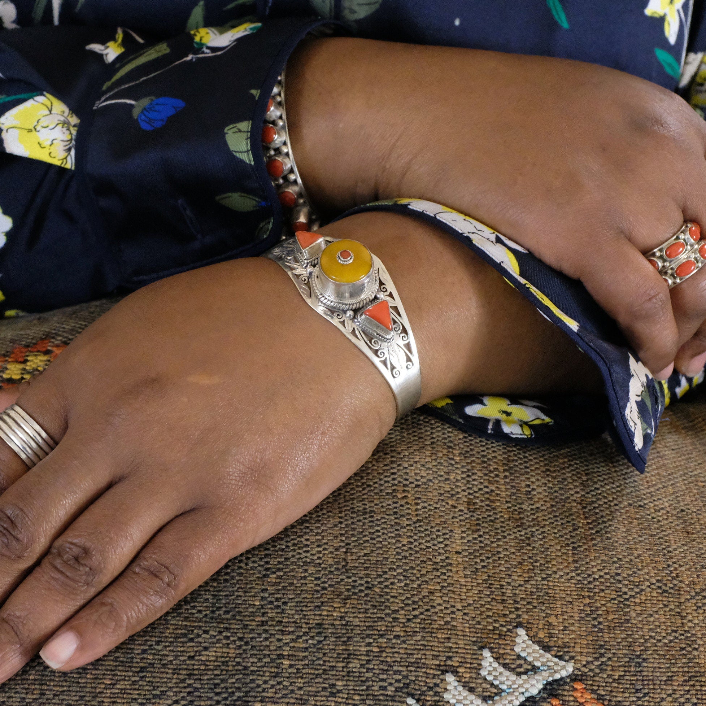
Operator: Find the real distance, not the image one, between the coral ring located at (681, 255) and the stacked silver ring located at (22, 435). Report lengths in cm. Roughly is fine. Number only.
Robot: 22
Operator: How far is the spot at pixel (615, 255) located from the spot at pixel (193, 114) (cm)? Roughly is fine. Number only.
Robot: 15
Operator: Work out how far the coral ring located at (681, 255) is from the camera's viewpoint. Report lengths in cm. Roughly is fine. Number only.
Robot: 35
Operator: how much farther is the spot at pixel (193, 114) compared to the spot at pixel (212, 493)
Report lengths in cm. Roughly is fine. Number only.
Robot: 6
